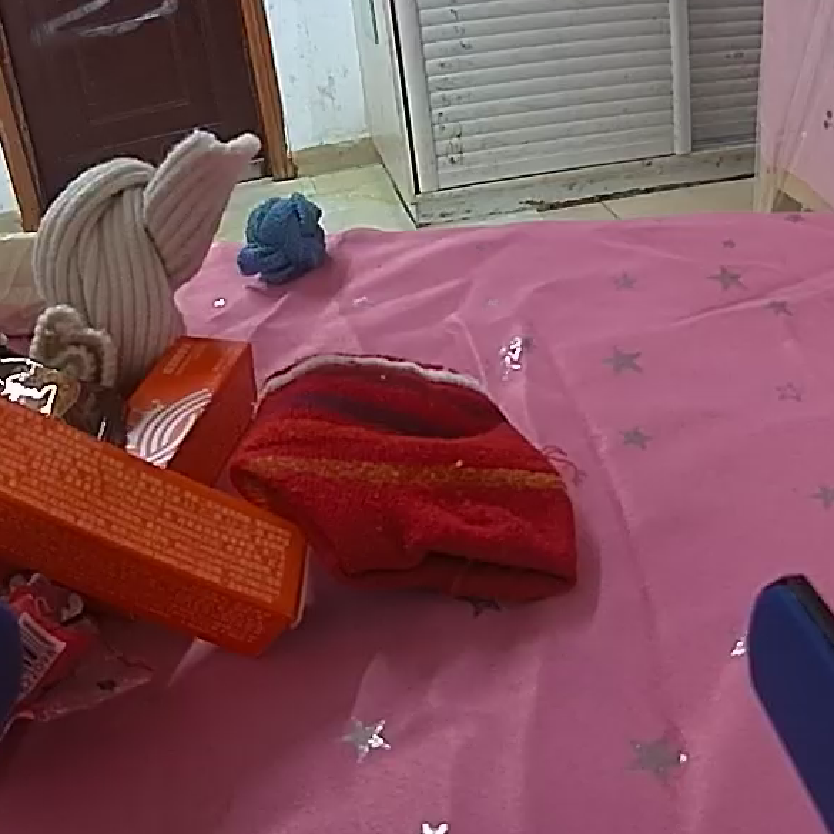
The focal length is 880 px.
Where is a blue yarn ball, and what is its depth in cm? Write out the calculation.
Position in the image: (285, 233)
Edge pixels: (272, 197), (286, 282)
Span in the image = sqrt((286 - 272)^2 + (282 - 197)^2) = 86 px
Actual span ≈ 3.4 cm
Distance = focal length * actual span / span in the image = 880 * 3.4 / 86 = 34.8 cm
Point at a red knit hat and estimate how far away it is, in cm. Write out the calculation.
Position in the image: (419, 479)
Edge pixels: (234, 451), (569, 495)
Span in the image = sqrt((569 - 234)^2 + (495 - 451)^2) = 338 px
Actual span ≈ 7.6 cm
Distance = focal length * actual span / span in the image = 880 * 7.6 / 338 = 19.8 cm
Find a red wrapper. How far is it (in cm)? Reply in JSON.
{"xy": [53, 647], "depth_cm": 15.3}
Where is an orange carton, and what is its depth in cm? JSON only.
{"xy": [89, 499], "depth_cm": 15.8}
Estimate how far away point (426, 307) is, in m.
0.308
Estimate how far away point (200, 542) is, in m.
0.164
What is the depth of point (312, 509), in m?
0.183
